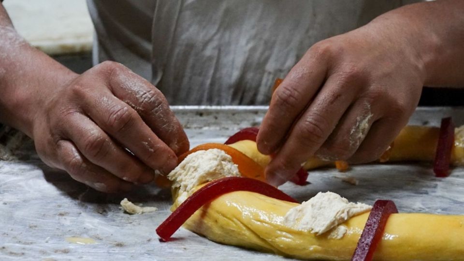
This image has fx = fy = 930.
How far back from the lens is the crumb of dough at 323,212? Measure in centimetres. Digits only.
69.9
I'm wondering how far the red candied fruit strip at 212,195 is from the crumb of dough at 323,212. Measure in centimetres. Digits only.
9.3
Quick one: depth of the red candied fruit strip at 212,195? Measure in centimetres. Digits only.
73.8
